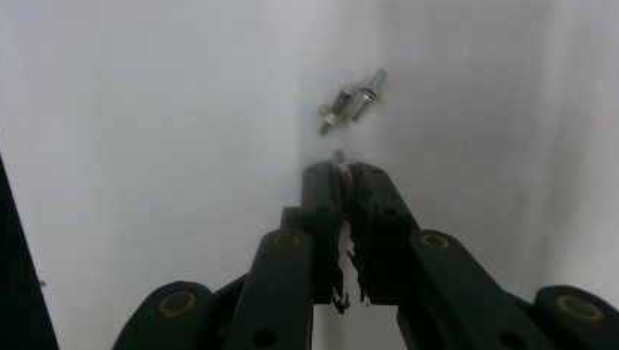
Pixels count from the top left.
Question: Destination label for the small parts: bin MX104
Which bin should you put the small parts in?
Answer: The small parts should go in bin MX104.

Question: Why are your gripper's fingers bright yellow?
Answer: The gripper's fingers are not yellow; they are black.

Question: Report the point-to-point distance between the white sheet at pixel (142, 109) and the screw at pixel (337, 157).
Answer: 0.066 meters

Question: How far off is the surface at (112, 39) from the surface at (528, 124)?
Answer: 0.135 meters

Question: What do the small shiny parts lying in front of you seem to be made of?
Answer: They seem to be made of metal.

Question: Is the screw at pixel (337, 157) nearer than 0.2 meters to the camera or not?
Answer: Yes

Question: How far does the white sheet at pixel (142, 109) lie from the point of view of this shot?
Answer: 0.105 meters

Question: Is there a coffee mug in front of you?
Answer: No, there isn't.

